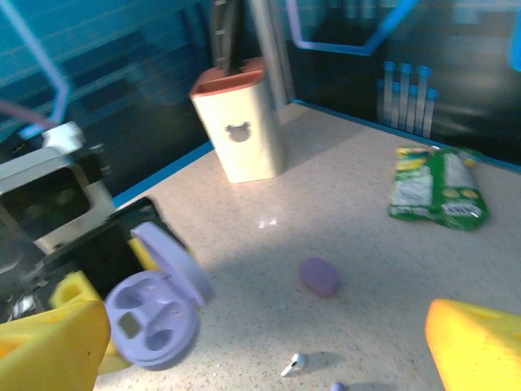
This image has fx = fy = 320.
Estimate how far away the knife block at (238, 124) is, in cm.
61.6
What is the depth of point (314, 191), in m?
0.59
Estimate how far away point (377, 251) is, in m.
0.46
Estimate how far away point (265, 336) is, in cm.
41.0
